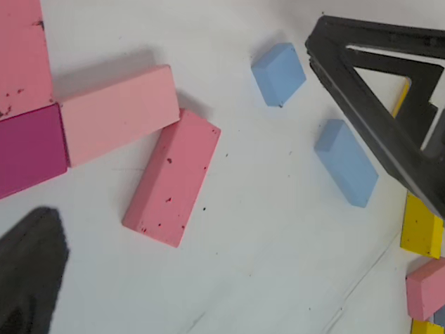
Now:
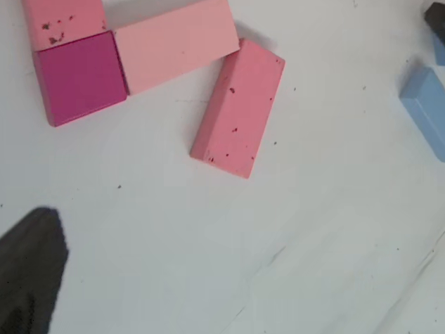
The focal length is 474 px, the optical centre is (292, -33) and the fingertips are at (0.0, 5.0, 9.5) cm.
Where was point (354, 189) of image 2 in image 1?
[274, 251]
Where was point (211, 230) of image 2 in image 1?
[137, 298]
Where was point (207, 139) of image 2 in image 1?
[141, 209]
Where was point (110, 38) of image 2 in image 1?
[56, 110]
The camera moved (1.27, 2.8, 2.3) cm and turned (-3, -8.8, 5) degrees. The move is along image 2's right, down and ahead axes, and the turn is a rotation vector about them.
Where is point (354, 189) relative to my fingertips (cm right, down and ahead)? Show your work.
Match in image 1: (274, 251)
Lens distortion: small, but non-square pixels can throw off triangulation
Depth ≈ 29.2 cm
Right of the camera ≈ 3.8 cm
Down from the camera ≈ 12.8 cm
From the fingertips = (right, down, depth) - fingertips = (3.8, 12.8, 29.2) - (0.0, 5.0, 9.5) = (3.8, 7.8, 19.7) cm
Would the fingertips close on that exact spot? no
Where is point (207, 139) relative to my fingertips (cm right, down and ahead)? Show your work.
Match in image 1: (141, 209)
Lens distortion: small, but non-square pixels can throw off triangulation
Depth ≈ 23.0 cm
Right of the camera ≈ -4.2 cm
Down from the camera ≈ 7.8 cm
From the fingertips = (right, down, depth) - fingertips = (-4.2, 7.8, 23.0) - (0.0, 5.0, 9.5) = (-4.2, 2.8, 13.5) cm
Would the fingertips close on that exact spot? no
